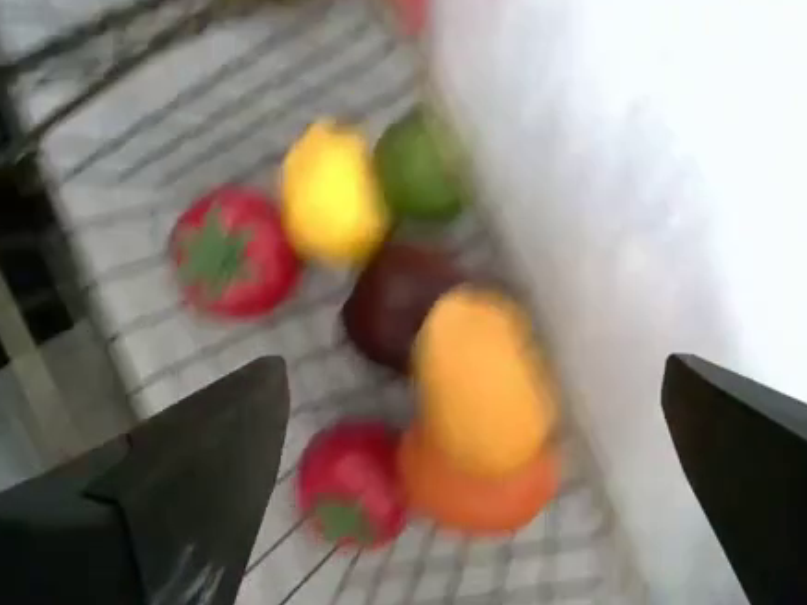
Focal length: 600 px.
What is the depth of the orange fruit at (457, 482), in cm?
28.4
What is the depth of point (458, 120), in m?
0.305
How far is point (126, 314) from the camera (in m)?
0.407
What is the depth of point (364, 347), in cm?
28.5
